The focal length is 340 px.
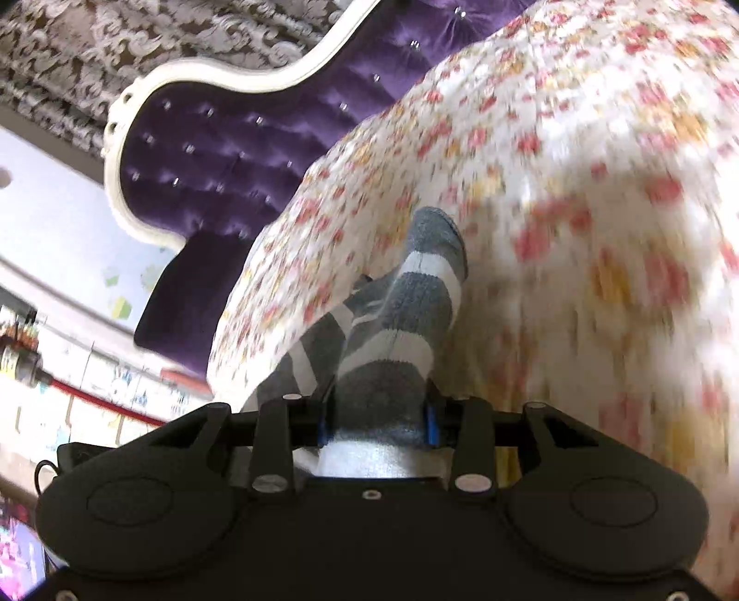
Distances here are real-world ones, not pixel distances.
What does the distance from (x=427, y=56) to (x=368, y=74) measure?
0.111 meters

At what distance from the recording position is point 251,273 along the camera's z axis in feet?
2.066

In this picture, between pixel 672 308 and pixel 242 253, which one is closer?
pixel 672 308

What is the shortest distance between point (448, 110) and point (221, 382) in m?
0.555

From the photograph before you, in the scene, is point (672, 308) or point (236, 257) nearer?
point (672, 308)

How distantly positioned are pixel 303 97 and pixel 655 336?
658 millimetres

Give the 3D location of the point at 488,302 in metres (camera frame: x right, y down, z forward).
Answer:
(0.062, -0.002, 0.180)

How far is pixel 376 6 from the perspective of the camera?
1.252 feet

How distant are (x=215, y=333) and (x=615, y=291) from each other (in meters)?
0.693

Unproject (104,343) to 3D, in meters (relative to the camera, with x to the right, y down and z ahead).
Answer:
(-0.745, 0.106, 0.740)

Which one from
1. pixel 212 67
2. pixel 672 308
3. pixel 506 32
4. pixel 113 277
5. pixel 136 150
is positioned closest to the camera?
pixel 672 308

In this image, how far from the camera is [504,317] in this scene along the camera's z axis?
0.552 feet

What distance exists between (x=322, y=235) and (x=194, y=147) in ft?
1.569

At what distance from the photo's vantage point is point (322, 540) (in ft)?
0.144

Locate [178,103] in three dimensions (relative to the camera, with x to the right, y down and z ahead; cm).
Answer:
(-43.3, -44.3, 57.8)

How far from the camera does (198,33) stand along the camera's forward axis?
44.1 cm

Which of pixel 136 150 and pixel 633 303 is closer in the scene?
pixel 633 303

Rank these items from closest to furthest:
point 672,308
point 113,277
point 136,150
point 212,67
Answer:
point 672,308, point 212,67, point 136,150, point 113,277

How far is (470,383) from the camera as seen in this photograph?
0.546 ft

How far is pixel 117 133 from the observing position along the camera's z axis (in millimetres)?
615

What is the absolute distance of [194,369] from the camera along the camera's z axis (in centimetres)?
71.1

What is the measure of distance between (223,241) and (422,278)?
74.8cm

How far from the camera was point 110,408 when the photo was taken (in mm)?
744
